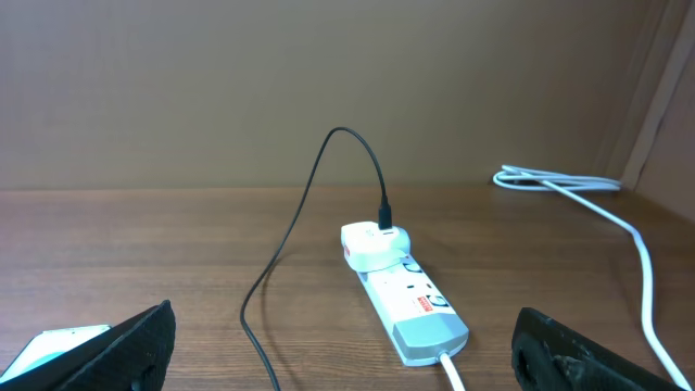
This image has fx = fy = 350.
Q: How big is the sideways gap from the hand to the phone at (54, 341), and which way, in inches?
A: Left by 10.2 in
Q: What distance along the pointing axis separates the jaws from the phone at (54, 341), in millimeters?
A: 154 mm
